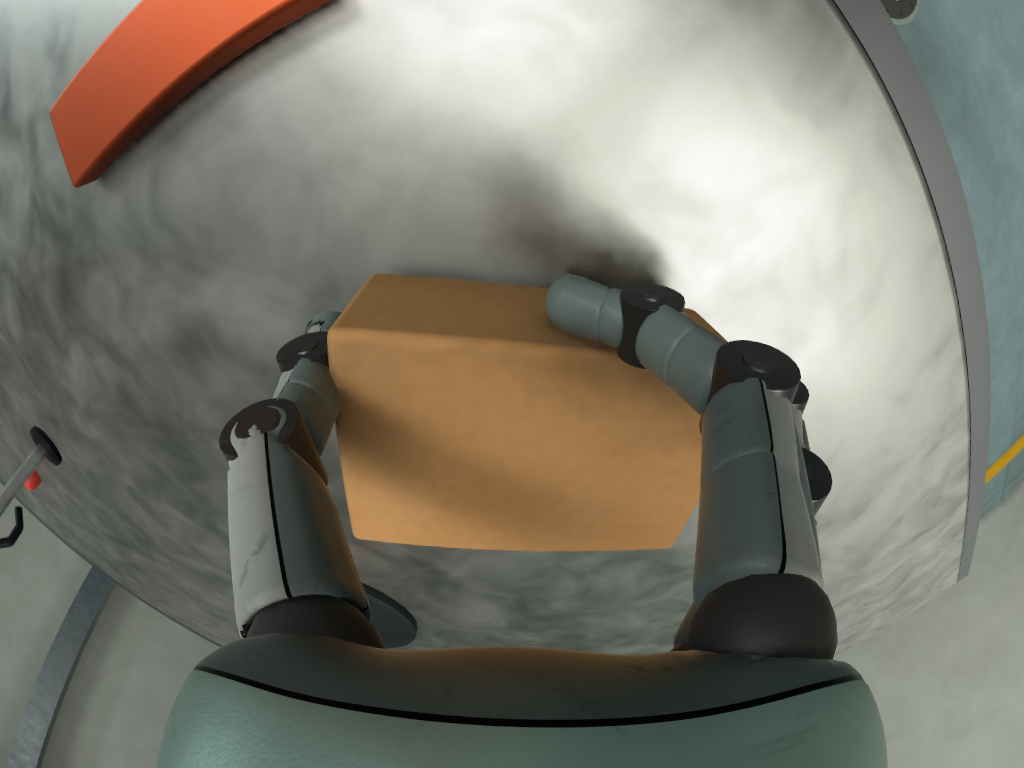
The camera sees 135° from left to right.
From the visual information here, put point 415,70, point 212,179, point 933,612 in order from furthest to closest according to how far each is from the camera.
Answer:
1. point 933,612
2. point 212,179
3. point 415,70

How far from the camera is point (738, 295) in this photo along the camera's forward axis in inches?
6.41

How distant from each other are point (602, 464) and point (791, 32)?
0.172 metres

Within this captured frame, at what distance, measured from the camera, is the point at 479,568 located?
0.292 metres

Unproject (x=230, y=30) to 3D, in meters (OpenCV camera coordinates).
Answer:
(-0.097, -0.121, 0.091)

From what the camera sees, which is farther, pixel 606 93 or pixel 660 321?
pixel 606 93

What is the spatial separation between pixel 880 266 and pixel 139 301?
0.378m

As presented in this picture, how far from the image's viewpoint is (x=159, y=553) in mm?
360

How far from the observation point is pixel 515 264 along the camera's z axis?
0.162m

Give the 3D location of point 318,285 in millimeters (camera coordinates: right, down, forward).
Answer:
(-83, -42, 169)

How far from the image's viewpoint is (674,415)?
0.384ft

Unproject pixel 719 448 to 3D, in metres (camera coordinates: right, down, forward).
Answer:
(0.032, 0.010, 0.061)

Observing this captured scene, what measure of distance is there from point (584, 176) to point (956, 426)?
32.7 centimetres

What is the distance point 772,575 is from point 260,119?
198mm

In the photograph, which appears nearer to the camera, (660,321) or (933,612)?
(660,321)

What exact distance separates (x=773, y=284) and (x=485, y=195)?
0.407 feet

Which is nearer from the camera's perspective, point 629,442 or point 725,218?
point 629,442

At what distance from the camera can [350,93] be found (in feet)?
0.405

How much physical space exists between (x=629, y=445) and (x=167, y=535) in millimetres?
458

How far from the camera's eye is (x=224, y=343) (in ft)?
0.617

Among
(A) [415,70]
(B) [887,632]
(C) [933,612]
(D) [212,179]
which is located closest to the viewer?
(A) [415,70]

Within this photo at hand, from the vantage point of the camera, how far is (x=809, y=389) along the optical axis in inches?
7.42

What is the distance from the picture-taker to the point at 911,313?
15.7 cm
